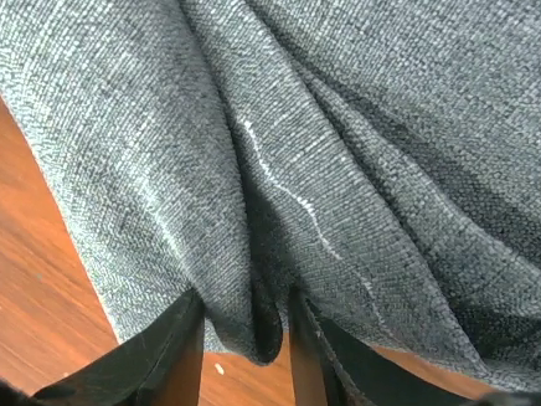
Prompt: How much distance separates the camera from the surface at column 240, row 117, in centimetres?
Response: 11.7 cm

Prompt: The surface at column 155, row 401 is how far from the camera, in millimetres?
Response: 75 mm

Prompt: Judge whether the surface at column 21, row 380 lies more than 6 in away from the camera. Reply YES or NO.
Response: YES

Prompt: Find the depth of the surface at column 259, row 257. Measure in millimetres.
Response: 136 mm

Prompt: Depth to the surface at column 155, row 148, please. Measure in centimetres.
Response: 11.0 cm

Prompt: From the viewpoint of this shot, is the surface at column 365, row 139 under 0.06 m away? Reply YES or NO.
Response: NO

